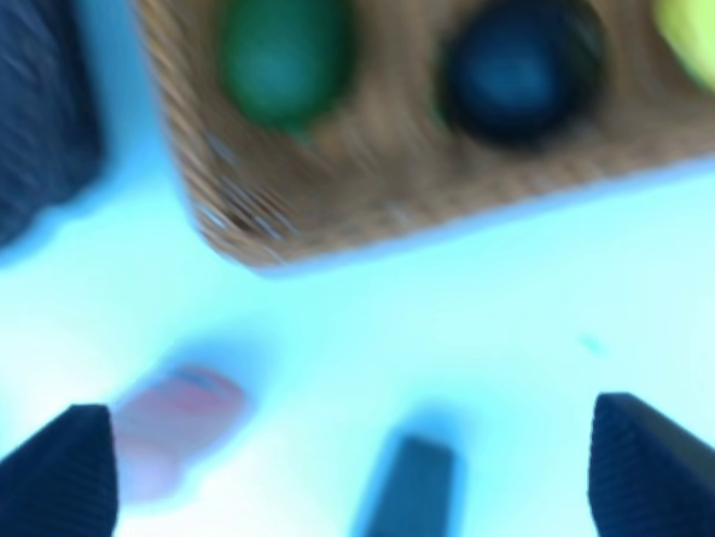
Pulling a string tight with the pink bottle near (178, 421) as the anchor and the green fruit near (286, 47) as the far end, which way does it stretch in the image, right or left?
a: left
b: right
-> b
Is the pink bottle near (178, 421) closest to the right or left edge of the photo?
a: right
b: left
-> b
